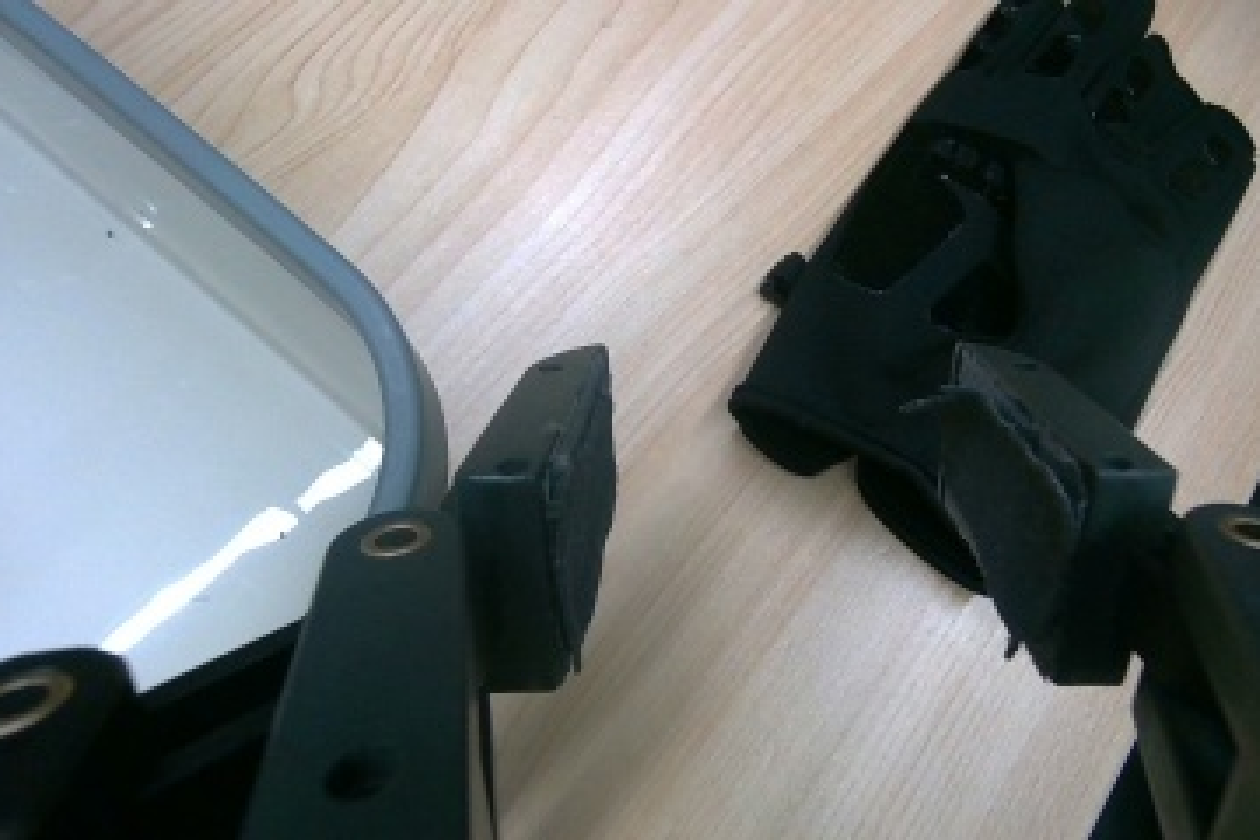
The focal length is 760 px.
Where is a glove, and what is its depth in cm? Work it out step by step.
Position in the image: (1034, 222)
Edges: (880, 162), (1147, 389)
Size in the image = √((1147 − 880)² + (389 − 162)²) = 350 px
Actual size ≈ 9.6 cm
Depth = focal length × actual size / size in the image = 760 × 9.6 / 350 = 20.8 cm
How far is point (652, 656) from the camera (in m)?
0.174
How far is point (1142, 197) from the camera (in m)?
0.220
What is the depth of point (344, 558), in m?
0.070
